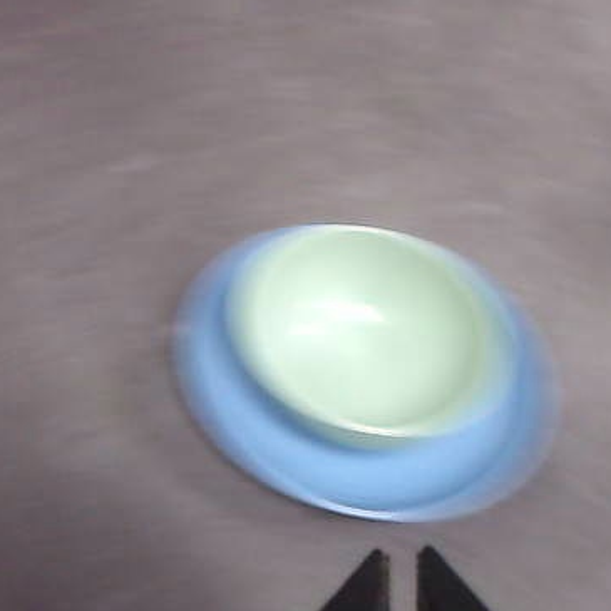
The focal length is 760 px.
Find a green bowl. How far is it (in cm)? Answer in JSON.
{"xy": [364, 325], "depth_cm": 45.9}
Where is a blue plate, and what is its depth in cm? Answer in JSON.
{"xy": [446, 476], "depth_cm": 41.0}
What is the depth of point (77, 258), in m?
0.444
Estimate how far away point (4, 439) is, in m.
0.372
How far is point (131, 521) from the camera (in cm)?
36.3
